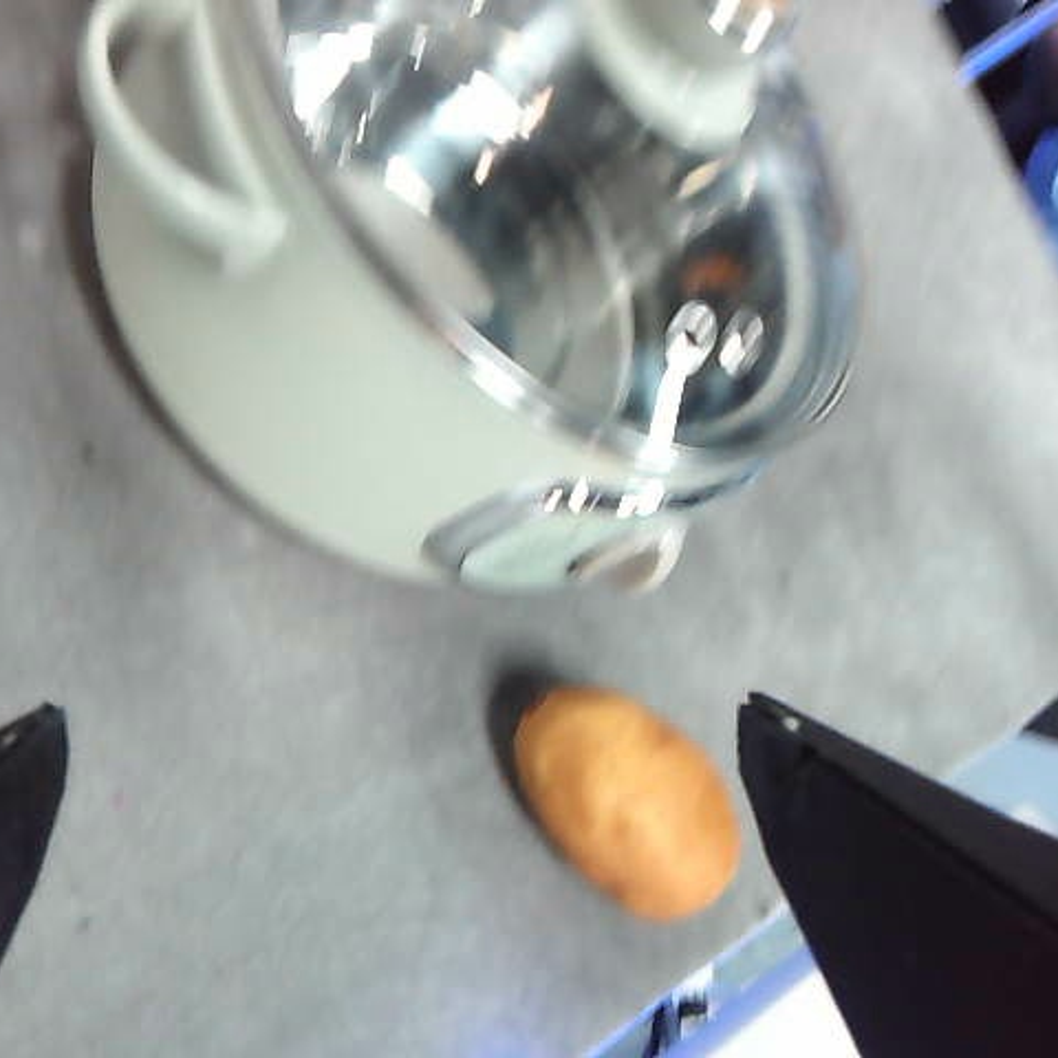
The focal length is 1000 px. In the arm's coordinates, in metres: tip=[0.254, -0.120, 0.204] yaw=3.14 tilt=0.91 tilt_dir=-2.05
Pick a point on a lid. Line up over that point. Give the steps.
Lid: pixel (565, 199)
Going straight down, the gripper lands at: (55, 871)
Offset right in the image ≈ 0.164 m
Offset up in the image ≈ 0.277 m
Image right, in the arm's axes = (cos(yaw), sin(yaw)) = (cos(3.14), sin(3.14)) = (-1.000, 0.002)
Image up, in the arm's axes = (-sin(yaw), cos(yaw)) = (-0.002, -1.000)
Move = offset right * image right + offset up * image up = 0.164 * (-1.000, 0.002) + 0.277 * (-0.002, -1.000) = (-0.165, -0.277) m
Goal = tip + move = (0.254, -0.120) + (-0.165, -0.277) = (0.089, -0.397) m
Distance to move = sqrt((-0.165)^2 + (-0.277)^2) = 0.322 m
Lined up before the move (within 0.02 m)? 0.322 >= 0.02, so no
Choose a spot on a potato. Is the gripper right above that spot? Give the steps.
Potato: pixel (629, 801)
Going straight down, the gripper lands at: (55, 871)
Offset right in the image ≈ 0.189 m
Offset up in the image ≈ 0.028 m
Image right, in the arm's axes = (cos(yaw), sin(yaw)) = (cos(3.14), sin(3.14)) = (-1.000, 0.002)
Image up, in the arm's axes = (-sin(yaw), cos(yaw)) = (-0.002, -1.000)
Move = offset right * image right + offset up * image up = 0.189 * (-1.000, 0.002) + 0.028 * (-0.002, -1.000) = (-0.189, -0.028) m
Goal = tip + move = (0.254, -0.120) + (-0.189, -0.028) = (0.065, -0.148) m
Distance to move = sqrt((-0.189)^2 + (-0.028)^2) = 0.191 m
Lined up (within 0.02 m)? 0.191 >= 0.02, so no
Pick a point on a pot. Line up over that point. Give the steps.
Pot: pixel (325, 422)
Going straight down, the gripper lands at: (55, 871)
Offset right in the image ≈ 0.037 m
Offset up in the image ≈ 0.112 m
Image right, in the arm's axes = (cos(yaw), sin(yaw)) = (cos(3.14), sin(3.14)) = (-1.000, 0.002)
Image up, in the arm's axes = (-sin(yaw), cos(yaw)) = (-0.002, -1.000)
Move = offset right * image right + offset up * image up = 0.037 * (-1.000, 0.002) + 0.112 * (-0.002, -1.000) = (-0.037, -0.112) m
Goal = tip + move = (0.254, -0.120) + (-0.037, -0.112) = (0.217, -0.232) m
Distance to move = sqrt((-0.037)^2 + (-0.112)^2) = 0.118 m
Lined up before the move (within 0.02 m)? 0.118 >= 0.02, so no
